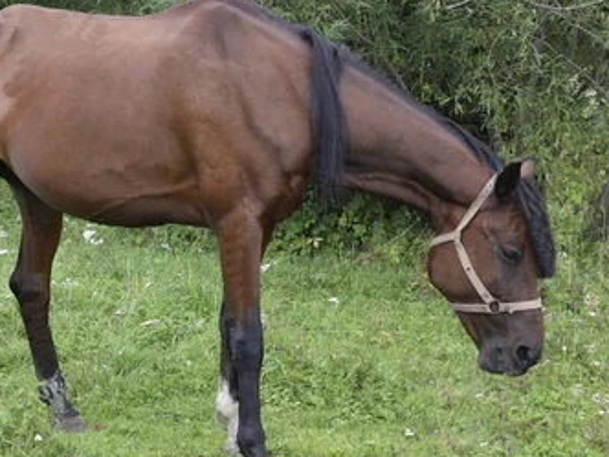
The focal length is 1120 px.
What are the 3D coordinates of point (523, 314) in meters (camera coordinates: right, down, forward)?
(0.97, 0.38, 5.07)

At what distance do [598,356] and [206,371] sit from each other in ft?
7.84

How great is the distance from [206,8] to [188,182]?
828 mm

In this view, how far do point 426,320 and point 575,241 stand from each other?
1410 millimetres

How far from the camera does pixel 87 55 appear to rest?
17.8 feet

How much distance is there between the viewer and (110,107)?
17.2 ft

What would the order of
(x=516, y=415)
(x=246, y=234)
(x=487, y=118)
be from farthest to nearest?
(x=487, y=118), (x=516, y=415), (x=246, y=234)

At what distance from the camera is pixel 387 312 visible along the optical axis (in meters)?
7.84

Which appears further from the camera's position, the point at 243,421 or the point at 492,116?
the point at 492,116

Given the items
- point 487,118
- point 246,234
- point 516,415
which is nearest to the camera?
point 246,234

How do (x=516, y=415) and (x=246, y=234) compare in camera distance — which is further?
(x=516, y=415)

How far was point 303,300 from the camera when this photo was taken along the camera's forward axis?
813 cm

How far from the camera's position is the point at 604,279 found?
8.14 meters

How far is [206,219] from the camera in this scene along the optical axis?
5170mm

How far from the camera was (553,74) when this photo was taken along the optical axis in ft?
27.6

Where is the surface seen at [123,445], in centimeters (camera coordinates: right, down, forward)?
(-89, 107, 551)

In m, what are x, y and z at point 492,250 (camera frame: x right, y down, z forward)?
(0.83, 0.10, 5.05)

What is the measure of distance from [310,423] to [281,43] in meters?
2.08

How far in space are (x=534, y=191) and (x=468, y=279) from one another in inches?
19.1

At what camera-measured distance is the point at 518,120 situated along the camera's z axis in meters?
8.65

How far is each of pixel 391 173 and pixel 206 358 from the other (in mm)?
2167

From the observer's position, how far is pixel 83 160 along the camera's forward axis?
530 cm

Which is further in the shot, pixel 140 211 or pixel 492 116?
pixel 492 116
